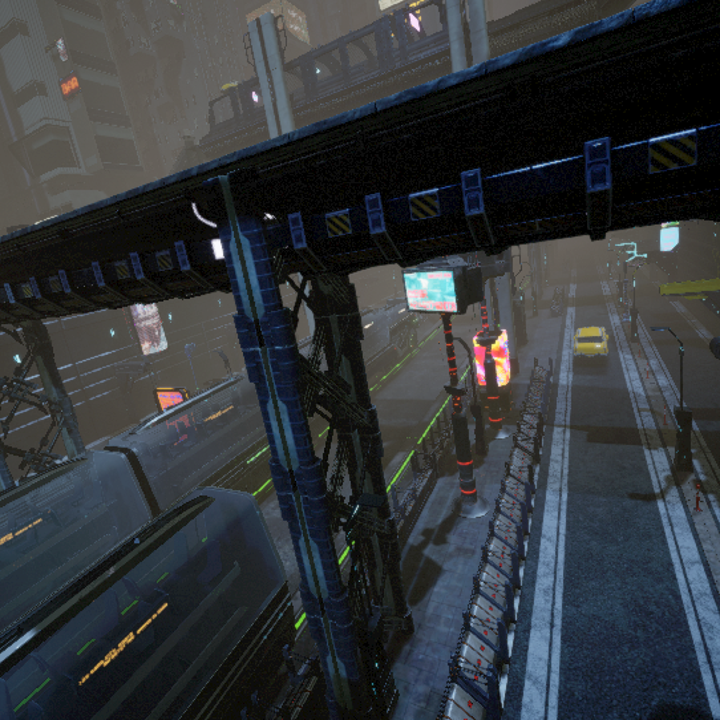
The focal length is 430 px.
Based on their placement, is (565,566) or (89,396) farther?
(89,396)

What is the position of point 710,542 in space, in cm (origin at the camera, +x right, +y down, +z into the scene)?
(1054, 547, 1346)

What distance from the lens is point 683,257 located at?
3742cm

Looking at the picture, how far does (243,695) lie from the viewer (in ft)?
34.1

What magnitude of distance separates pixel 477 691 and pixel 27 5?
226 ft

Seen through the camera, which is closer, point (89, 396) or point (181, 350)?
point (89, 396)

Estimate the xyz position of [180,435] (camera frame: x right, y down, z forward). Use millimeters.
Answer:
(-8359, 3436, 19567)

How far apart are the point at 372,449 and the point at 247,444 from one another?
41.6 ft

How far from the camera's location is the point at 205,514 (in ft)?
40.6

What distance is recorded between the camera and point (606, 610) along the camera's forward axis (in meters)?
11.9

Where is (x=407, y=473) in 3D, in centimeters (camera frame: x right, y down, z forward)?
(234, 567, 2180)

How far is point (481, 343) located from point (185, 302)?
28425 mm

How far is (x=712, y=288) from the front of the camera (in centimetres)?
2486

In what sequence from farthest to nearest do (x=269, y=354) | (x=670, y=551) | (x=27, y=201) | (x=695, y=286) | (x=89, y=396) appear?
(x=27, y=201) → (x=89, y=396) → (x=695, y=286) → (x=670, y=551) → (x=269, y=354)

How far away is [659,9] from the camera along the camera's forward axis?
3.61 meters

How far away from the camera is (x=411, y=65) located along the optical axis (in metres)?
26.9

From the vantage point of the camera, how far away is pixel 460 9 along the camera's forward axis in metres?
24.0

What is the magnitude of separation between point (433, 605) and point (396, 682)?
8.08ft

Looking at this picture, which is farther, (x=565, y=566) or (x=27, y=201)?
(x=27, y=201)

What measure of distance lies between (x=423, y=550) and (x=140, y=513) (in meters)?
10.3

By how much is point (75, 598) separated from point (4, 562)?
24.4ft

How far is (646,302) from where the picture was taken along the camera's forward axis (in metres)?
42.4

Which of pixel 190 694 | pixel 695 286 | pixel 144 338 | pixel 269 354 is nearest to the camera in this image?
pixel 269 354
